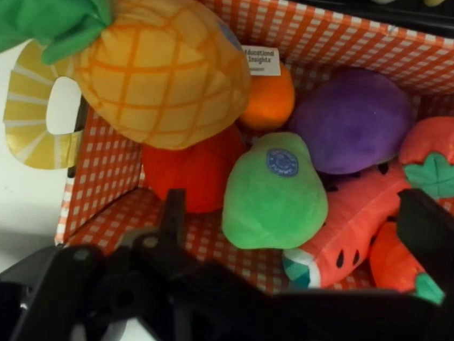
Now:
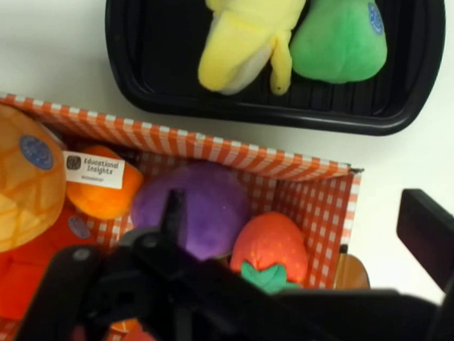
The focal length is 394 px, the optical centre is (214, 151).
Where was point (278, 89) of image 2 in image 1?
out of view
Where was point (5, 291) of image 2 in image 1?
[180, 180]
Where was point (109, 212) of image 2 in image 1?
[268, 115]
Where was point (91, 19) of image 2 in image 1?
out of view
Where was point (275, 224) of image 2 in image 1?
[449, 127]
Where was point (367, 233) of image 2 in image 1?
out of view
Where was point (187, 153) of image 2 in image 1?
[353, 55]
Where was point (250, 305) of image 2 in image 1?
on the gripper
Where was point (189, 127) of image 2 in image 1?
hidden
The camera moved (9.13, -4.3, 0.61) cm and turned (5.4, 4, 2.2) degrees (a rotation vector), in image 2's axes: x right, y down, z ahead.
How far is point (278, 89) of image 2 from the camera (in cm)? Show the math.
Match in image 1: out of view, so can't triangulate
Depth by eye ≈ 31.1 cm
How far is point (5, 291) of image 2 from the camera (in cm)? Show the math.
Match in image 1: (180, 180)
Lens distortion: small
Corrected for the turn = (180, 180) rotated by (-5.4, -4, -2.2) degrees = (153, 220)
Shift in x = 153 - 5 = 148 px
Pixels from centre = 153 - 214 = -61 px
Depth = (focal length × move right - pixels from centre × move ahead) / shift = (394 × 9.13 - (-61) × 0.61) / 148 = (3597.22 - (-37.21)) / 148 = 3634.43 / 148 = 24.6 cm
